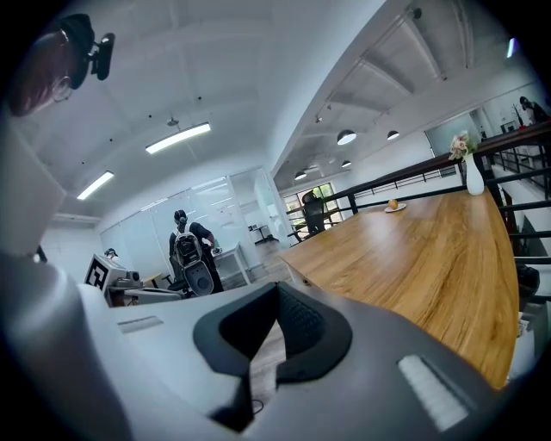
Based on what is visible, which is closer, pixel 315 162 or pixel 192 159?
pixel 192 159

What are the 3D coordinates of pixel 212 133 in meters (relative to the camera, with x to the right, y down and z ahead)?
(-1.689, -2.243, 2.815)

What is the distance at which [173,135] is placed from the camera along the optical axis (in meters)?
1.601

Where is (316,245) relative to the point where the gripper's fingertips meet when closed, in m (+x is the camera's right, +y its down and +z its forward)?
(0.255, 0.105, 0.689)

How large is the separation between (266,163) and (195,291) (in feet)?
10.968

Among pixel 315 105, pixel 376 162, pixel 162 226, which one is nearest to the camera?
pixel 315 105

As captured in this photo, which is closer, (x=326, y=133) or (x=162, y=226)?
(x=162, y=226)

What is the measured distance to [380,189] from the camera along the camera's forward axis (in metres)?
5.551

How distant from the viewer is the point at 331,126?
4.280 meters

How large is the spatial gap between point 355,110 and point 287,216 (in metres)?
4.614

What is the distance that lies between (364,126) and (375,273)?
7.111 m

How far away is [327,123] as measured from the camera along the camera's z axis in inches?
160.37

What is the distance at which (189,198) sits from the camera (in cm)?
292.4

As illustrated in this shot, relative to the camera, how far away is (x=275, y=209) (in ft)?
11.924

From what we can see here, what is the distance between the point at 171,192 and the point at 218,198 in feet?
4.186

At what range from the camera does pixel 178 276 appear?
2.370 m

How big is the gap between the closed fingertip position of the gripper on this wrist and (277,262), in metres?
3.131

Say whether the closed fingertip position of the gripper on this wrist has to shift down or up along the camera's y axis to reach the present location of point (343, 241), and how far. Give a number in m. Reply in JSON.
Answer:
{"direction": "down", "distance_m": 0.065}

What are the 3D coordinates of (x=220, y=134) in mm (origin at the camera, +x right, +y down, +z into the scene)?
(-1515, -2296, 2972)

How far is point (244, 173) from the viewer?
350.9 cm

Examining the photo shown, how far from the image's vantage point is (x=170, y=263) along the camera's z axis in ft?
7.908

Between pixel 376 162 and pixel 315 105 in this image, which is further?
pixel 376 162

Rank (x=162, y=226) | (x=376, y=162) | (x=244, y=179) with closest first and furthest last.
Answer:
(x=162, y=226) → (x=244, y=179) → (x=376, y=162)

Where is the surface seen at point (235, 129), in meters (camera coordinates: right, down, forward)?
(-1.133, -2.459, 3.030)

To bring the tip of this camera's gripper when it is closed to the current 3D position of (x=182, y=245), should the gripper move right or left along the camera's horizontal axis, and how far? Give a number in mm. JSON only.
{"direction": "left", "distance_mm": 1242}

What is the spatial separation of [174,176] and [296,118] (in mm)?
3244

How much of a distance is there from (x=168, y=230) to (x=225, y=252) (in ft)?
6.579
